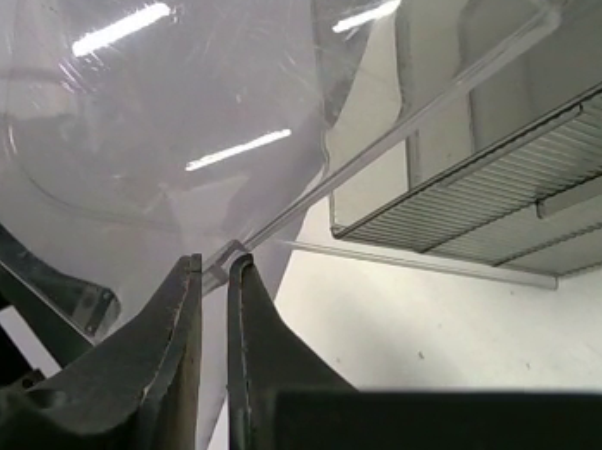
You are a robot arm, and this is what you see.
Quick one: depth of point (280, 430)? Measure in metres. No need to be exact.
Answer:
0.03 m
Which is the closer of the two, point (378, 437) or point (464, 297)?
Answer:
point (378, 437)
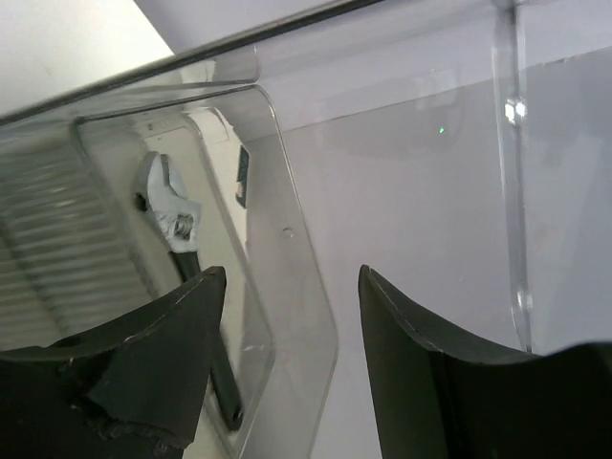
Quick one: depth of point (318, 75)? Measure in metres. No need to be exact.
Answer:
0.55 m
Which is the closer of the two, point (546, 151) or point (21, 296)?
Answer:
point (21, 296)
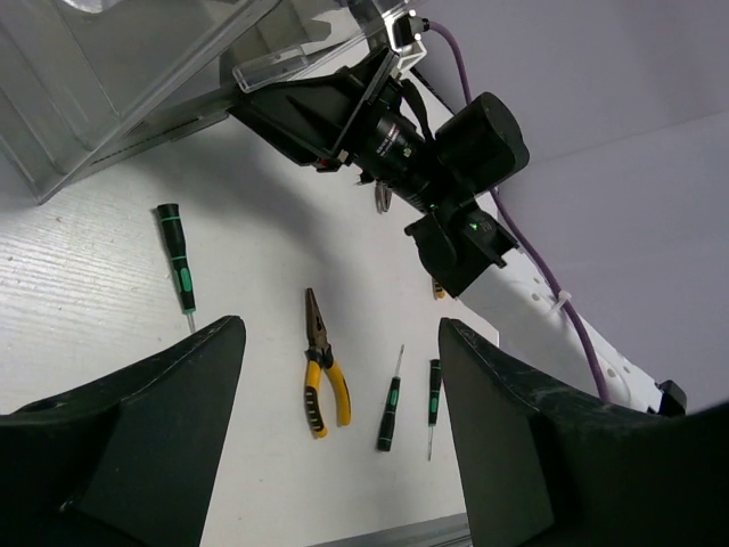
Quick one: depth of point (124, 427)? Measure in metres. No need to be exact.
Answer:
0.08 m
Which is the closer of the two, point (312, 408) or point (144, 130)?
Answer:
point (144, 130)
